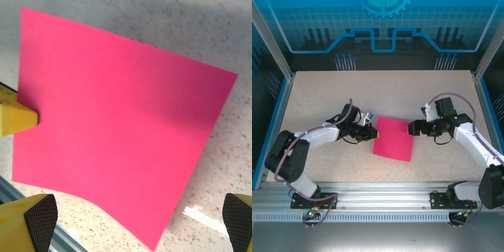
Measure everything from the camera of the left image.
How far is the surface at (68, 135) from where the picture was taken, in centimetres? 22.1 centimetres
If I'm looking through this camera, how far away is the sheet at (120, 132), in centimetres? 19.9 centimetres
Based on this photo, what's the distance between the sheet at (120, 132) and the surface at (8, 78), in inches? 13.4 inches
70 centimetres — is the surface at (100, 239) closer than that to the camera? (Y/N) Y
